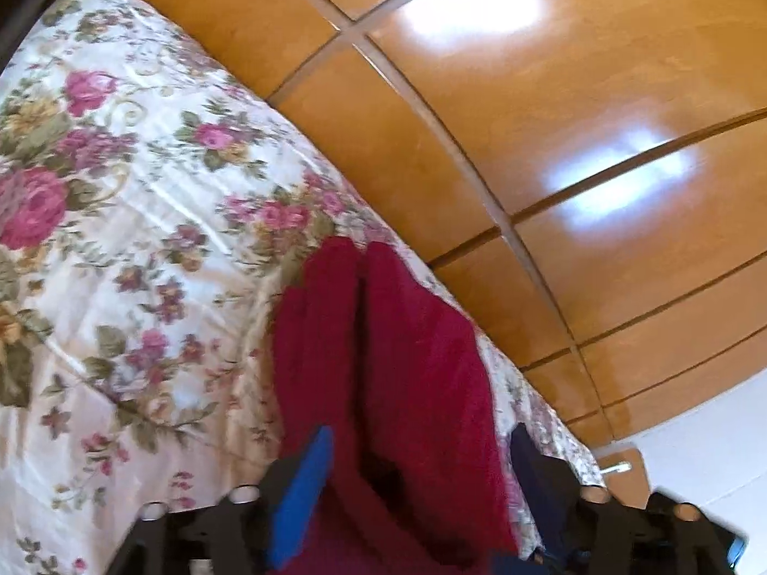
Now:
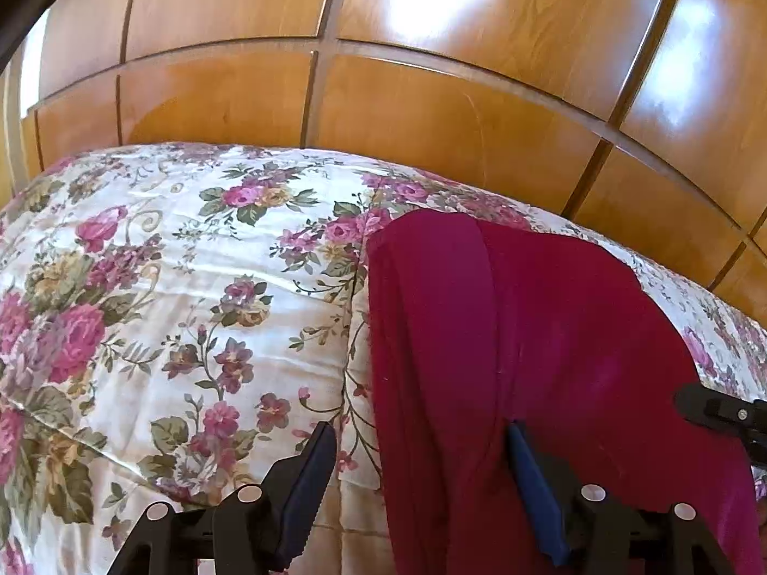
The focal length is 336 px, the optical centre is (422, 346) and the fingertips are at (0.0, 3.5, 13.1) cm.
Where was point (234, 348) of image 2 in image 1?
[174, 286]
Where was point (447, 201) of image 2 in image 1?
[352, 223]
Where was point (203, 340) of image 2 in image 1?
[150, 267]
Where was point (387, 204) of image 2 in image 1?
[312, 206]
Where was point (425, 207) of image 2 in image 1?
[336, 222]
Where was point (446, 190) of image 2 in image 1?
[355, 211]
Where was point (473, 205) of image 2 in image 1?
[369, 234]
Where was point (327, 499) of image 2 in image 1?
[218, 426]
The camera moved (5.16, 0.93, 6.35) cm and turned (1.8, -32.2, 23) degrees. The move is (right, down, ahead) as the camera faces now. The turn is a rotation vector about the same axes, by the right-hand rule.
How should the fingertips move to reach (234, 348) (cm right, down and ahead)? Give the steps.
In image 1: (174, 286)
Lens distortion: too large to triangulate
Depth by eye: about 15.3 cm
Right of the camera: about -9.6 cm
Down from the camera: about 0.1 cm
From the fingertips = (right, down, depth) - fingertips = (-9.6, 0.1, 15.3) - (0.0, 3.5, 13.1) = (-9.6, -3.4, 2.2) cm
Between the fingers? no
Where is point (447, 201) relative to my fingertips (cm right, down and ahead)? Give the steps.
In image 1: (352, 223)
Lens distortion: too large to triangulate
Depth by eye: about 29.3 cm
Right of the camera: about 2.4 cm
Down from the camera: about -13.5 cm
From the fingertips = (right, down, depth) - fingertips = (2.4, -13.5, 29.3) - (0.0, 3.5, 13.1) = (2.4, -17.0, 16.2) cm
Between the fingers? no
